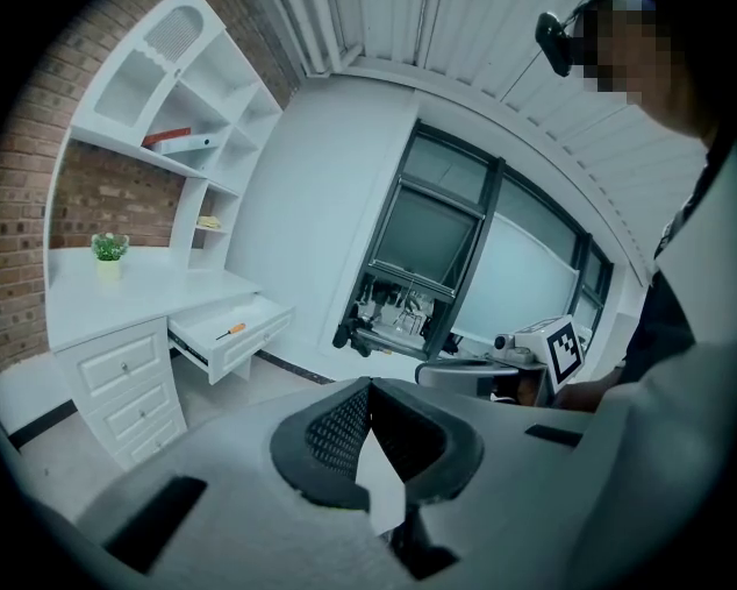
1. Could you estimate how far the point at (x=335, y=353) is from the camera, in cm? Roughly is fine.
About 137 cm.
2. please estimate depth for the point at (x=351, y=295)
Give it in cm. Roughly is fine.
I'd estimate 150 cm.
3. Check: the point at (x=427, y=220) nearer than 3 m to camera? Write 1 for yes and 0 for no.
1
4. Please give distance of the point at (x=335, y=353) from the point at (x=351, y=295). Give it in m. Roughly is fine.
Close to 0.50 m.
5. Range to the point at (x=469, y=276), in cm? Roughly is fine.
Estimated at 146 cm.
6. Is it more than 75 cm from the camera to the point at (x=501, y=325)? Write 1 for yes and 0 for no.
1
